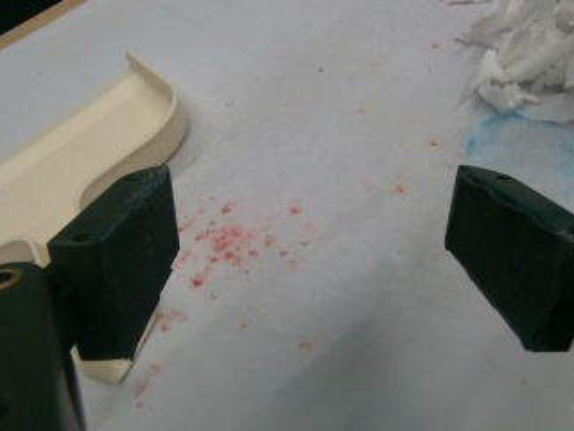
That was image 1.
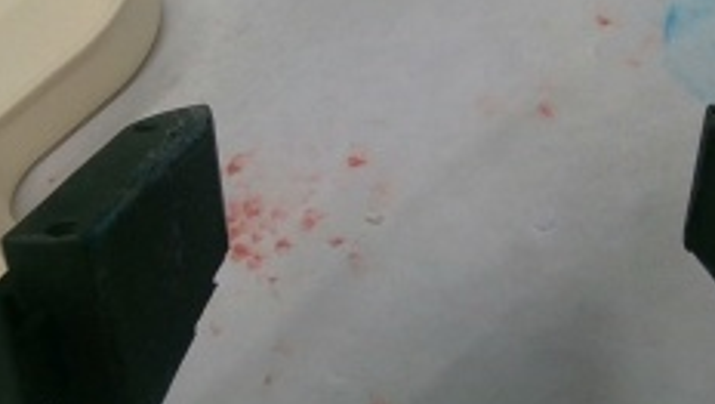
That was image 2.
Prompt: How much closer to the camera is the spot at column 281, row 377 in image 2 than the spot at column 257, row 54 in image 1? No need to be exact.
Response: 11cm

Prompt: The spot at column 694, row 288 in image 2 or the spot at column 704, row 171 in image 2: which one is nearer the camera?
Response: the spot at column 704, row 171 in image 2

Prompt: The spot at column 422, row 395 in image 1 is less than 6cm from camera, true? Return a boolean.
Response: false

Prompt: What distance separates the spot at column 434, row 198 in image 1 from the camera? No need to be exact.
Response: 16cm

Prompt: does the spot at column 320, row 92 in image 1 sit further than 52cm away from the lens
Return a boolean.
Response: false

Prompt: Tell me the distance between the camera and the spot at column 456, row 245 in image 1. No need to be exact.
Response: 10cm

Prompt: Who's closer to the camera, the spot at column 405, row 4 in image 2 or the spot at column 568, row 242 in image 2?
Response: the spot at column 568, row 242 in image 2

